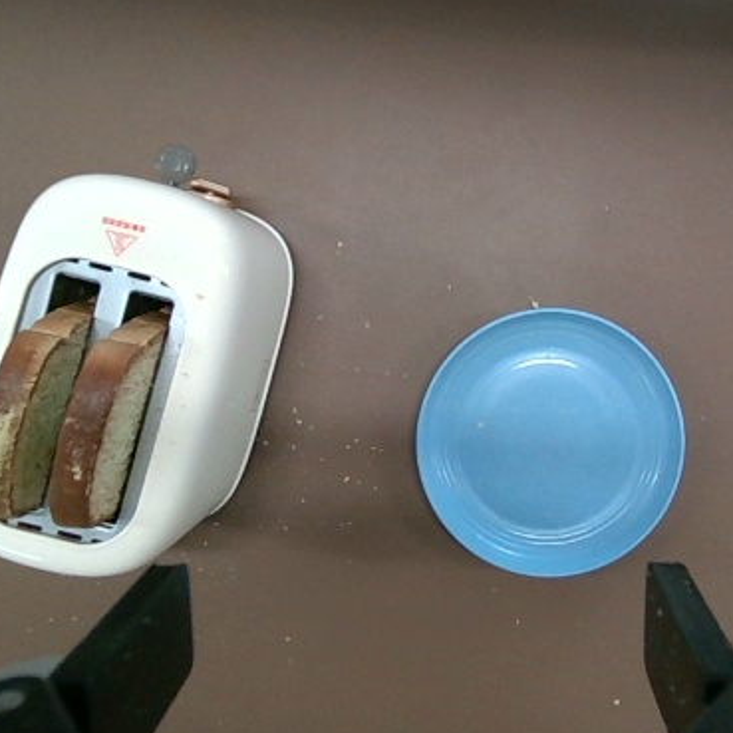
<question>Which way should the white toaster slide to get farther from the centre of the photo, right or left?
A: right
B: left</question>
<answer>B</answer>
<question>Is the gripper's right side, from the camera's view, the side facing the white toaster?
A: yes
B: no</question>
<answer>B</answer>
